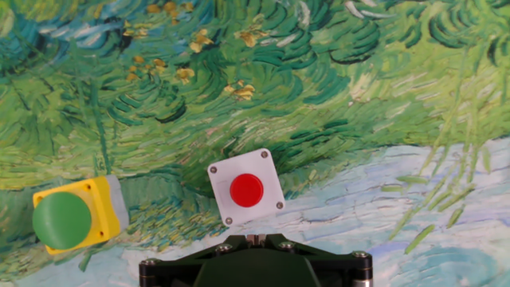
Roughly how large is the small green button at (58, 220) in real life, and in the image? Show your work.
Physical size ≈ 6.0 cm
Endpoints: (33, 220), (91, 220)
Apparent size = 91 − 33 = 58 px
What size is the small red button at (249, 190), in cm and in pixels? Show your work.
Physical size ≈ 3.4 cm
Endpoints: (230, 190), (263, 190)
Apparent size = 263 − 230 = 33 px
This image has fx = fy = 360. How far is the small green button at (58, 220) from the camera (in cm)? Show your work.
Depth = focal length × physical size ÷ apparent size = 360 × 6.0 ÷ 58 = 37.2 cm
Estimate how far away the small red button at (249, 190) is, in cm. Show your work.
Depth = focal length × physical size ÷ apparent size = 360 × 3.4 ÷ 33 = 37.1 cm
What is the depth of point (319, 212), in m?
0.464
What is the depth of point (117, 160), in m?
0.461
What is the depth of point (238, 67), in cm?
46.1
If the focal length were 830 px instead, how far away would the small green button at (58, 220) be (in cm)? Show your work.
Depth = focal length × physical size ÷ apparent size = 830 × 6.0 ÷ 58 = 85.9 cm
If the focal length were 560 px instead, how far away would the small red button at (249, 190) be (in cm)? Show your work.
Depth = focal length × physical size ÷ apparent size = 560 × 3.4 ÷ 33 = 57.7 cm
